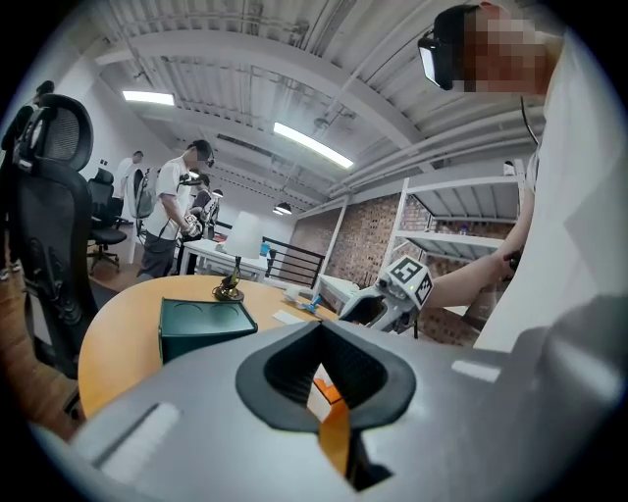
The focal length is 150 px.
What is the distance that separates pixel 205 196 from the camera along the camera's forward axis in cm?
152.9

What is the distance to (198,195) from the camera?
149.2cm

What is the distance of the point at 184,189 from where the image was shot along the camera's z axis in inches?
39.20

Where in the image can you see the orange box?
(332, 394)

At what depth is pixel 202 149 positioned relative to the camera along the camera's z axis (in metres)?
0.905
